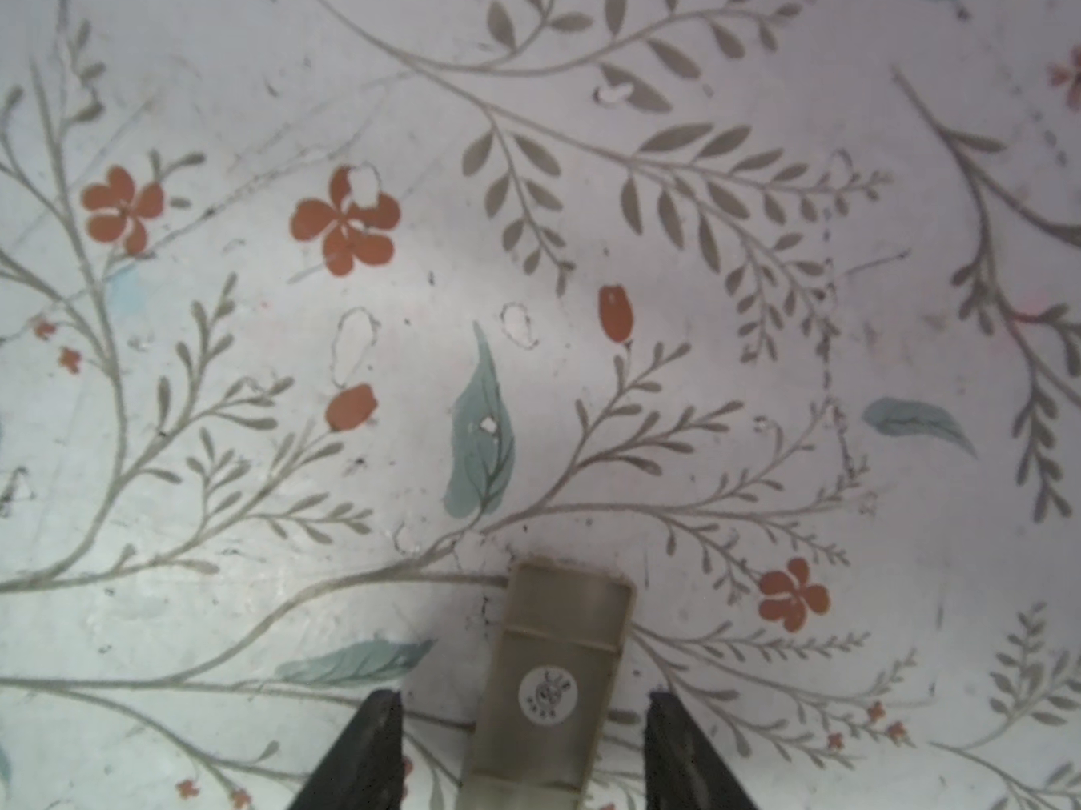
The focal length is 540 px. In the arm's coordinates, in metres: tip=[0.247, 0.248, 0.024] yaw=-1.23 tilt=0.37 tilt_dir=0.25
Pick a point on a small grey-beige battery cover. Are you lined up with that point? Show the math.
Small grey-beige battery cover: at (547, 695)
Going straight down, the gripper lands at: (515, 695)
Offset right in the picture ~ 0.006 m
Offset up in the picture ~ 0.000 m
Picture right, in the arm's axes = (cos(yaw), sin(yaw)) = (cos(-1.23), sin(-1.23)) = (0.334, -0.942)
Picture up, in the arm's axes = (-sin(yaw), cos(yaw)) = (0.942, 0.334)
Move = offset right * picture right + offset up * picture up = 0.006 * (0.334, -0.942) + 0.000 * (0.942, 0.334) = (0.002, -0.006) m
New position = tip + move = (0.247, 0.248) + (0.002, -0.006) = (0.249, 0.242) m
Length of the move = sqrt(0.002**2 + (-0.006)**2) = 0.006 m
Lined up (within 0.02 m)? 0.006 < 0.02, so yes
